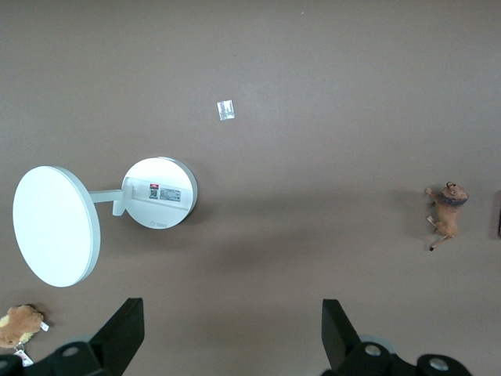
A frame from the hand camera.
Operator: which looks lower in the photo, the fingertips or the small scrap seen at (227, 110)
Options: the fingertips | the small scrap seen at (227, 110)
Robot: the fingertips
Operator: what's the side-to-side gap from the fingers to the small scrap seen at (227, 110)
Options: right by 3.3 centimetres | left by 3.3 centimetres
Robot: left by 3.3 centimetres
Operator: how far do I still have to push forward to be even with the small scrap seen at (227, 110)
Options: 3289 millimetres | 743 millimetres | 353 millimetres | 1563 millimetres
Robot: 353 millimetres
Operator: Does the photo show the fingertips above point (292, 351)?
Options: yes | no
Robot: yes
